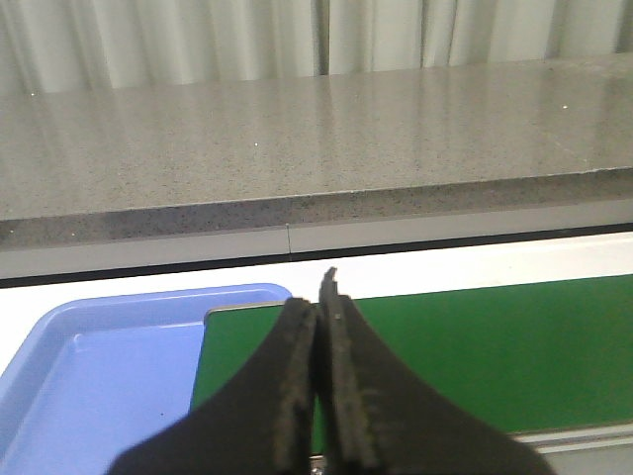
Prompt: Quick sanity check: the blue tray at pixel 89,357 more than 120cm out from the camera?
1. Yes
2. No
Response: 2

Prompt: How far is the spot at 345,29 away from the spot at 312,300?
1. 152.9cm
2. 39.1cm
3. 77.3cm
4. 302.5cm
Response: 3

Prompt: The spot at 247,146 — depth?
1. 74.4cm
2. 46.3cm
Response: 1

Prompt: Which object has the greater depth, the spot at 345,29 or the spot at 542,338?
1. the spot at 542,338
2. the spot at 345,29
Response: 2

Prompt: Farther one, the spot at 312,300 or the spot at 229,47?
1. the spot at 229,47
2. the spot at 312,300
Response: 1

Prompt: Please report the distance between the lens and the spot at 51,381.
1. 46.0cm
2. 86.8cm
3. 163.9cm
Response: 1

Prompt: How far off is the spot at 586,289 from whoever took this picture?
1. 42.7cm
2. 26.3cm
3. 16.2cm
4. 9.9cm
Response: 1

